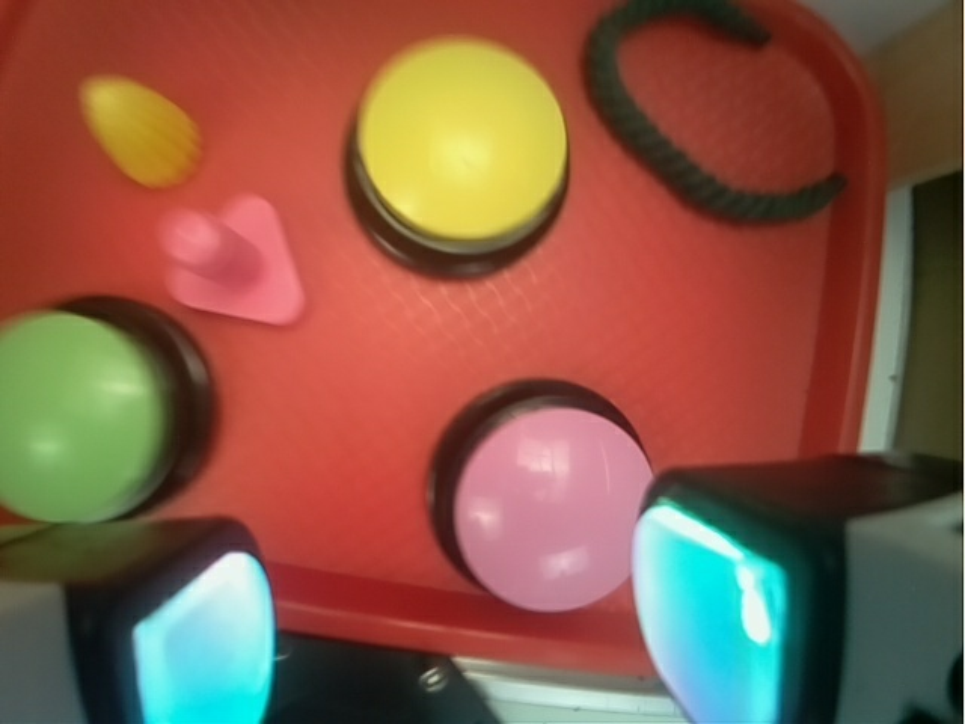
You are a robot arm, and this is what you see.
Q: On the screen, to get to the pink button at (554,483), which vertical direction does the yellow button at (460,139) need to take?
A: down
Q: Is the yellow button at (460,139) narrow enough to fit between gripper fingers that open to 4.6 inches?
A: yes
